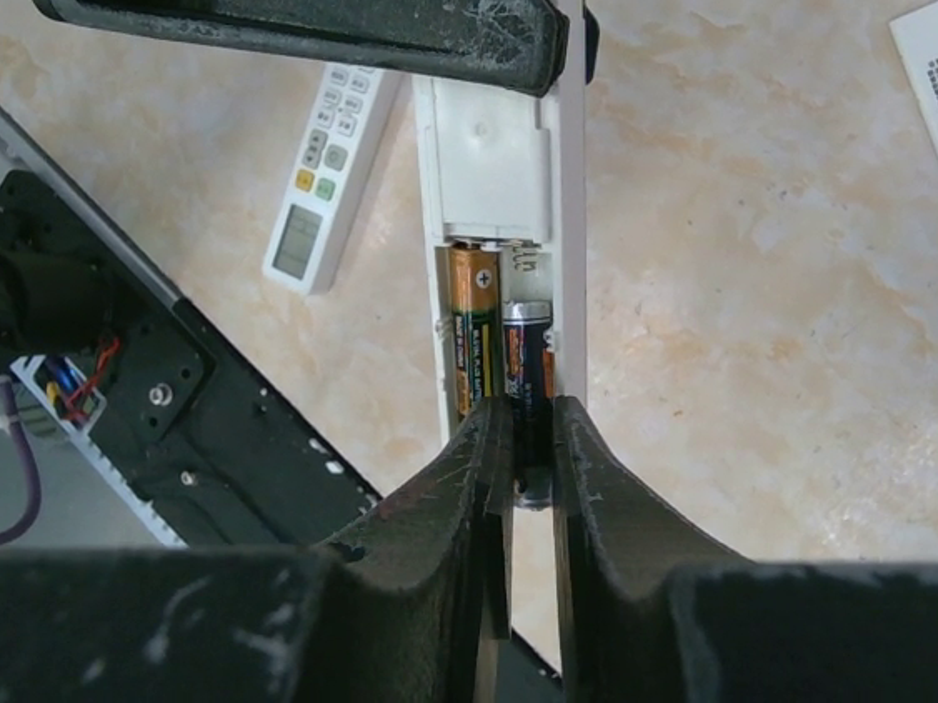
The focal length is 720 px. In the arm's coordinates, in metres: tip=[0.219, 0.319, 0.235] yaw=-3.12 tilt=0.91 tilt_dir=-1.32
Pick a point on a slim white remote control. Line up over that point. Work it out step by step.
Slim white remote control: pixel (340, 140)
Going straight down, the gripper lands at: (530, 407)
Offset right in the image ≈ -0.169 m
Offset up in the image ≈ 0.111 m
Image right, in the arm's axes = (cos(yaw), sin(yaw)) = (cos(-3.12), sin(-3.12)) = (-1.000, -0.022)
Image up, in the arm's axes = (-sin(yaw), cos(yaw)) = (0.022, -1.000)
Move = offset right × image right + offset up × image up = -0.169 × (-1.000, -0.022) + 0.111 × (0.022, -1.000) = (0.171, -0.107) m
New position = tip + move = (0.219, 0.319) + (0.171, -0.107) = (0.390, 0.212) m
Distance to move = √(0.171² + (-0.107)²) = 0.202 m
Lined up before the move (within 0.02 m)? 0.202 ≥ 0.02, so no
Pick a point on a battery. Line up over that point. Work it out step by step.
Battery: pixel (527, 319)
Going straight down, the gripper lands at: (530, 407)
Offset right in the image ≈ 0.001 m
Offset up in the image ≈ 0.018 m
Image right, in the arm's axes = (cos(yaw), sin(yaw)) = (cos(-3.12), sin(-3.12)) = (-1.000, -0.022)
Image up, in the arm's axes = (-sin(yaw), cos(yaw)) = (0.022, -1.000)
Move = offset right × image right + offset up × image up = 0.001 × (-1.000, -0.022) + 0.018 × (0.022, -1.000) = (-0.001, -0.018) m
New position = tip + move = (0.219, 0.319) + (-0.001, -0.018) = (0.218, 0.301) m
Distance to move = √((-0.001)² + (-0.018)²) = 0.018 m
Lined up before the move (within 0.02 m)? 0.018 < 0.02, so yes
